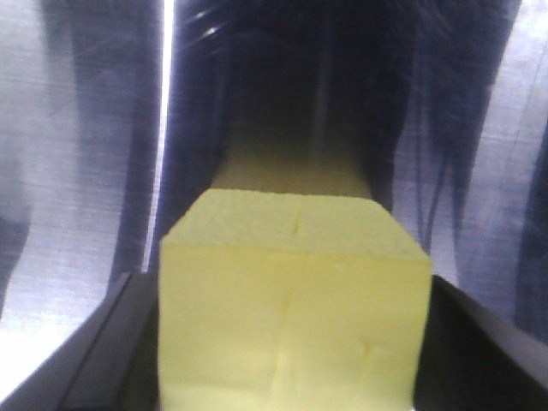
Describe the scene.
A pale yellow, block-like object with angled top corners fills the lower middle of the view, with dark shapes on either side of it at the bottom edge. Behind it is a shiny, brushed metal-looking surface with dark reflections and bright streaks. A blurry yellowish reflection shows just above the object.
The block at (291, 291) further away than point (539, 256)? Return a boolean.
false
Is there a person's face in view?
No, there isn't.
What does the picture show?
A close-up of a pale yellow, block-like object in front of a shiny, scratched metallic surface.
